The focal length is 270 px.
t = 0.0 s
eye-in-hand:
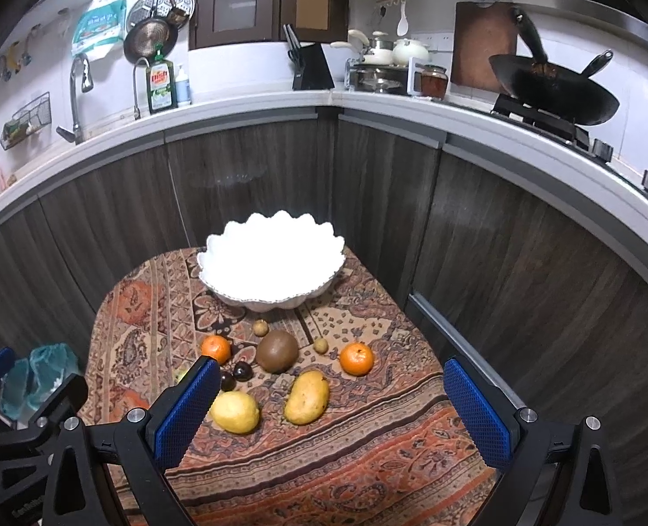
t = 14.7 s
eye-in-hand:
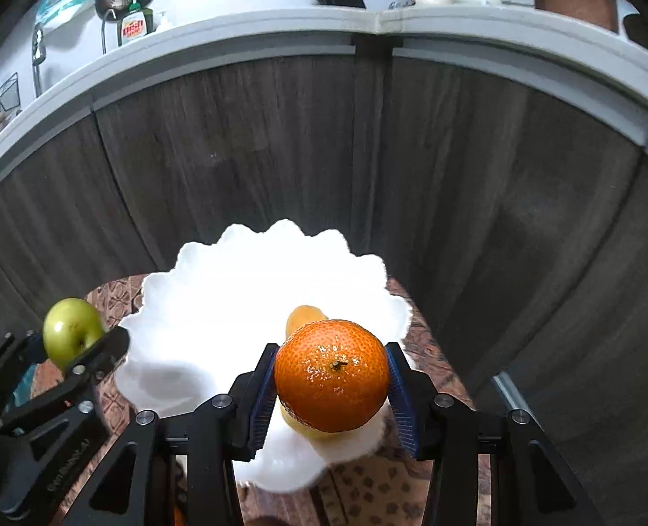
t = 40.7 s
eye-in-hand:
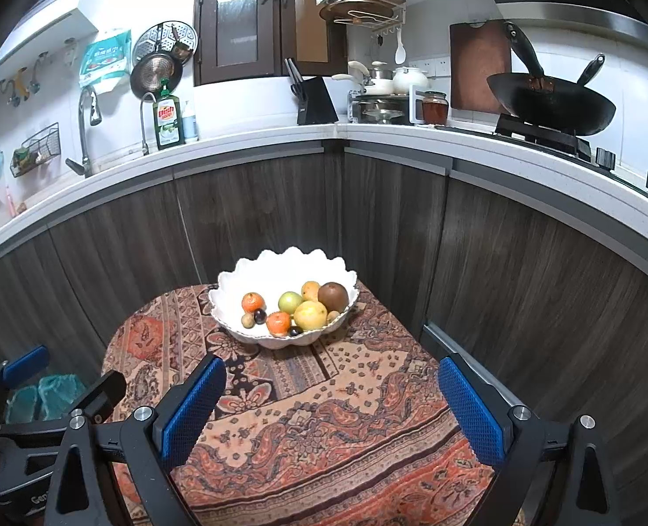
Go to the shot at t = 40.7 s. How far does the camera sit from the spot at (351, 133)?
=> Approximately 60.3 cm
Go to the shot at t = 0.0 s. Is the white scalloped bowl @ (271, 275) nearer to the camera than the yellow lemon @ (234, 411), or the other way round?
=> The yellow lemon
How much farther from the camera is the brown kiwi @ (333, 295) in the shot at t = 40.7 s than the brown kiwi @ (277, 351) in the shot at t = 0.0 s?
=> 10.9 cm
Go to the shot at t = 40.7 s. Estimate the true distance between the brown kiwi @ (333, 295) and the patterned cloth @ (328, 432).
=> Approximately 22.9 cm
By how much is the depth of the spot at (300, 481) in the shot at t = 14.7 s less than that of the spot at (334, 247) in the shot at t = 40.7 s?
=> 72.2 cm
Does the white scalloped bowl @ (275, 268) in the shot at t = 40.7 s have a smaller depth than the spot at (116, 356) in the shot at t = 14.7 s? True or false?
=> False
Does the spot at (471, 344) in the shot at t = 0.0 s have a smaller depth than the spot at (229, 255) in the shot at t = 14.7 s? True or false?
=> False
